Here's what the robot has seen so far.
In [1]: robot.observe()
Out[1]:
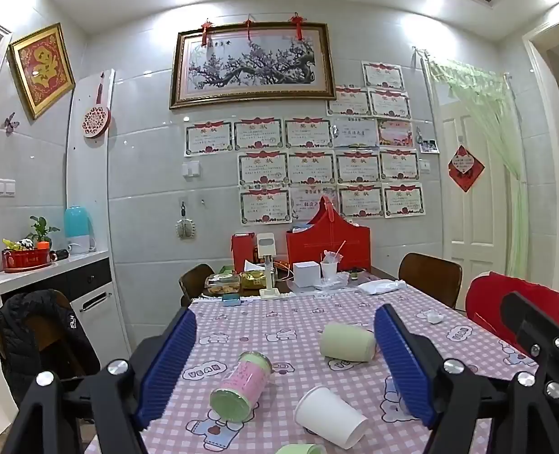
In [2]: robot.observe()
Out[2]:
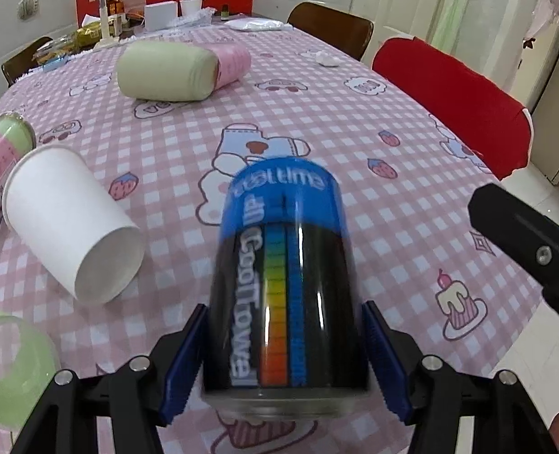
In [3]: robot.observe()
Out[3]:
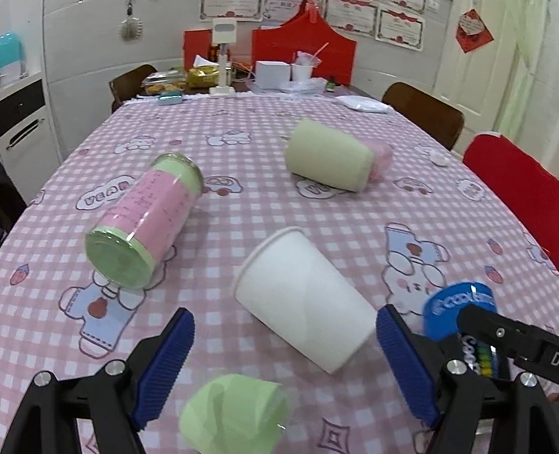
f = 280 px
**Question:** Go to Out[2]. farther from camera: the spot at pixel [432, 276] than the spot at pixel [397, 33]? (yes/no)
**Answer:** no

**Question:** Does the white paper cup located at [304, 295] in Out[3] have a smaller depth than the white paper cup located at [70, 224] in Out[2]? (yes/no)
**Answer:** no

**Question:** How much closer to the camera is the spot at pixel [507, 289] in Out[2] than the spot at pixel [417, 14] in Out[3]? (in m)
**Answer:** 0.80 metres

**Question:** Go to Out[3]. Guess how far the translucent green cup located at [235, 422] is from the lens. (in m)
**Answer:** 0.10 metres

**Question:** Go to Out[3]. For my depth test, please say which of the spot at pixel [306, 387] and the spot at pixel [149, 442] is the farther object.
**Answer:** the spot at pixel [306, 387]

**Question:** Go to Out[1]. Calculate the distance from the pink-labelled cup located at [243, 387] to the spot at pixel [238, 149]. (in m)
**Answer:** 1.30 metres

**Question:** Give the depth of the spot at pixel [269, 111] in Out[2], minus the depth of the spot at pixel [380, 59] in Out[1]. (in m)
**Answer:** -1.19 metres

